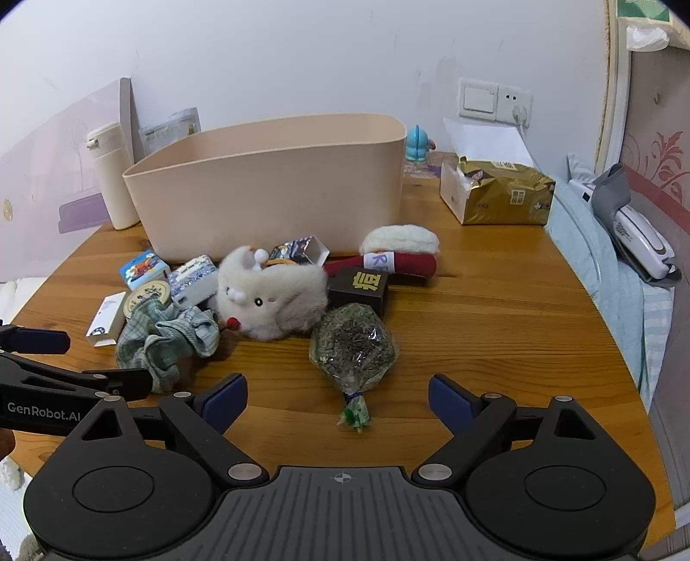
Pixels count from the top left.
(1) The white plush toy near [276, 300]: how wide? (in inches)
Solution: About 2.2 inches
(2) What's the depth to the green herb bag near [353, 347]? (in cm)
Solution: About 19.3 centimetres
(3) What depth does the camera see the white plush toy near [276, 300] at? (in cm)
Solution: About 21.8 centimetres
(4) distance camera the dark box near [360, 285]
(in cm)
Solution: About 23.0 centimetres
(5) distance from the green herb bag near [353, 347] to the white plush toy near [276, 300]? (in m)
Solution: About 0.064 metres
